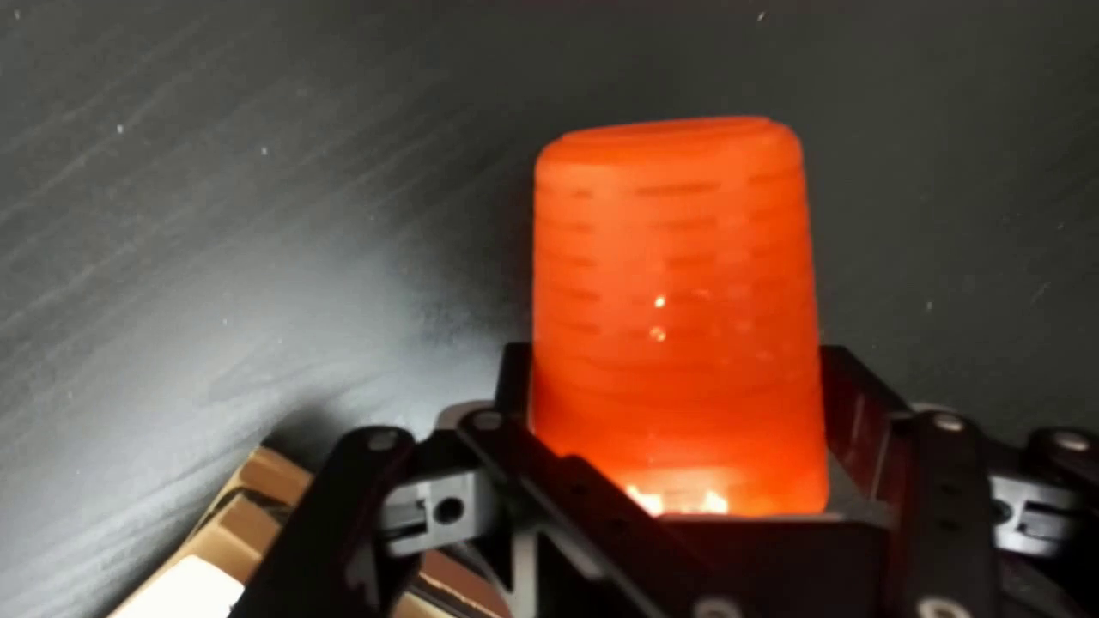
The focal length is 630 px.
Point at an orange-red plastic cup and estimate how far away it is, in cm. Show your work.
Location: (677, 396)
Edges: (533, 328), (815, 311)
Size in the image = √((815 − 533)² + (328 − 311)²) = 283 px
Physical size ≈ 6.1 cm
Distance from the camera = focal length × physical size ÷ size in the image = 630 × 6.1 ÷ 283 = 13.6 cm
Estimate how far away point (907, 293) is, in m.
0.216
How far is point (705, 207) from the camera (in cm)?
12.1
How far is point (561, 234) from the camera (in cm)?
13.1
